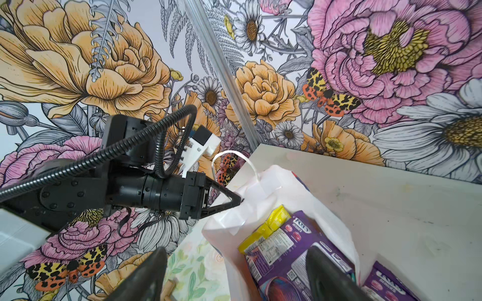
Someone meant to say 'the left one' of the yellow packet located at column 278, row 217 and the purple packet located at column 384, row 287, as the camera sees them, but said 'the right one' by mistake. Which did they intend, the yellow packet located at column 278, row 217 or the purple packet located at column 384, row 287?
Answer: The yellow packet.
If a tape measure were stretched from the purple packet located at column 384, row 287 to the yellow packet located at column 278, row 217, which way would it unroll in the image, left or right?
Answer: Left.
